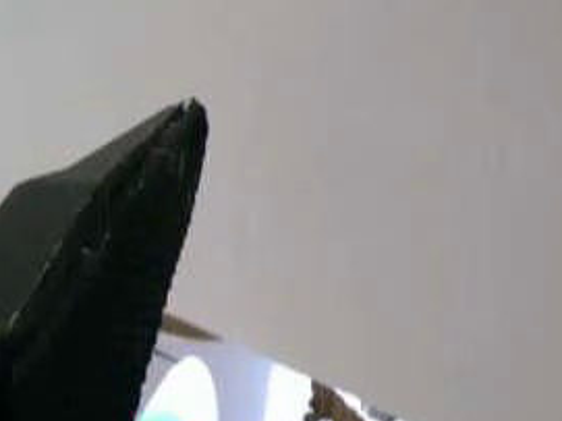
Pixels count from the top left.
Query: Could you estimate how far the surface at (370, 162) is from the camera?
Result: About 43.2 cm from the camera.
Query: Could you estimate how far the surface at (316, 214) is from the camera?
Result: About 49.3 cm from the camera.
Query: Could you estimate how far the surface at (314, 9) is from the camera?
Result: About 37.7 cm from the camera.
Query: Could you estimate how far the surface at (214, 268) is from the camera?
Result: About 60.8 cm from the camera.
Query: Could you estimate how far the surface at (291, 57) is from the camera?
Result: About 40.8 cm from the camera.
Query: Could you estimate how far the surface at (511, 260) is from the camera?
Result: About 42.4 cm from the camera.
